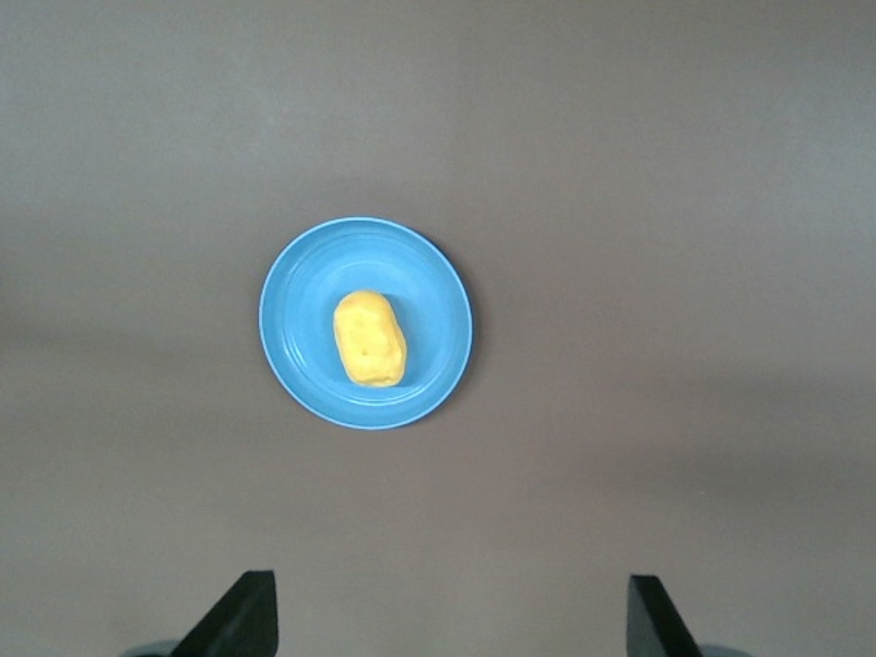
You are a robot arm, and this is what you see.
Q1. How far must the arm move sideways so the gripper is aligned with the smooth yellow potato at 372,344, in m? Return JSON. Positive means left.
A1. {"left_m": 0.096}

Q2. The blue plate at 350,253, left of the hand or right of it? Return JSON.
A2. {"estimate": "left"}

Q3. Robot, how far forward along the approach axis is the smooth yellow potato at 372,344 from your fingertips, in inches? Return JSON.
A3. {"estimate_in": 14.6}

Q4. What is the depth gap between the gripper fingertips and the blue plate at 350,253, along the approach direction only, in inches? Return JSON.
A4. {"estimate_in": 16.0}

